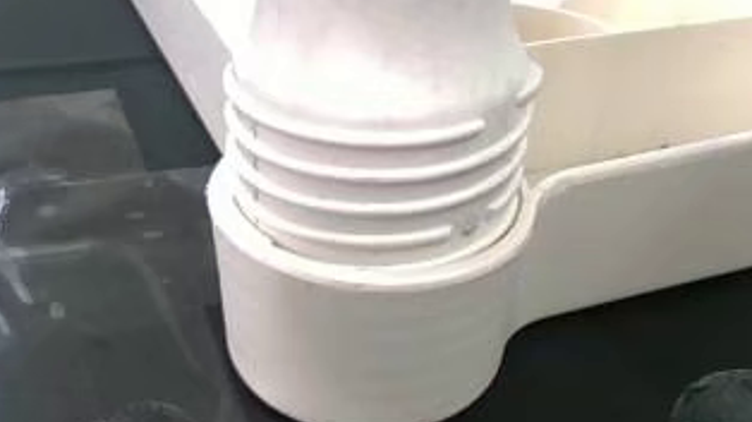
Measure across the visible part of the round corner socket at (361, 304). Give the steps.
True size ≈ 5.8 cm
Endpoints: (222, 290), (515, 321)
Size in pixels = √((515 − 222)² + (321 − 290)²) = 295 px
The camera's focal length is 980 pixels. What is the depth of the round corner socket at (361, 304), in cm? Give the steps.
Depth = focal length × true size ÷ size in pixels = 980 × 5.8 ÷ 295 = 19.3 cm
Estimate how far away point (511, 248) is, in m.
0.175
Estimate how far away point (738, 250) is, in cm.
22.9
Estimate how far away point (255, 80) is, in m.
0.157
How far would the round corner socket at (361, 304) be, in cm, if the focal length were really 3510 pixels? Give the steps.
Depth = focal length × true size ÷ size in pixels = 3510 × 5.8 ÷ 295 = 69.0 cm
